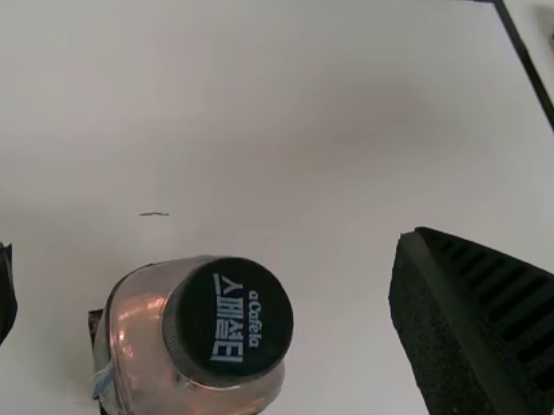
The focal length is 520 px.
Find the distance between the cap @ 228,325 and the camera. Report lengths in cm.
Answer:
15.0 centimeters
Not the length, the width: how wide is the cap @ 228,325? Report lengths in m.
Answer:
0.039 meters
